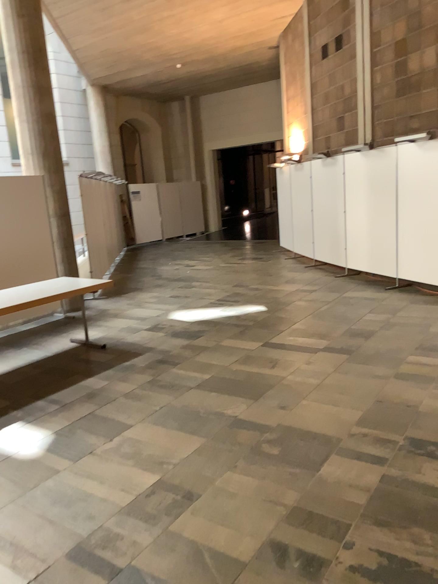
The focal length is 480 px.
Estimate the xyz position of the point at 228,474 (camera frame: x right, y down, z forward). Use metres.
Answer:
(0.06, 1.05, 2.70)

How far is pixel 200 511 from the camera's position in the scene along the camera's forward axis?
94.9 inches

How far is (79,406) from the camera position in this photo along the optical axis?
376 cm

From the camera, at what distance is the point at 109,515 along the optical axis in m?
2.44

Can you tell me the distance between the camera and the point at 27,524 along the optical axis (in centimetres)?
242

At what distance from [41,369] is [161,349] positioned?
1171 millimetres

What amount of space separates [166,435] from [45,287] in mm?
2292

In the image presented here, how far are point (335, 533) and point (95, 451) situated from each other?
1578 mm

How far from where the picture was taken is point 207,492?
2553 millimetres

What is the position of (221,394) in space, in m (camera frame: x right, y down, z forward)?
(0.03, 0.85, 3.78)

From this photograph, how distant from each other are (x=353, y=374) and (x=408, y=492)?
5.10 ft

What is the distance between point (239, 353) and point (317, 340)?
2.66 feet

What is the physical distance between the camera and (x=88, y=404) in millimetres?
3791

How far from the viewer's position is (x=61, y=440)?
10.7 ft

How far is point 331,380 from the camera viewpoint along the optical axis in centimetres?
385

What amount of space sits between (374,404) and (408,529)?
1283 millimetres

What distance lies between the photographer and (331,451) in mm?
2852

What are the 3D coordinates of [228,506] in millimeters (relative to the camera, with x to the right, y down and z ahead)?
(51, 1106, 2428)
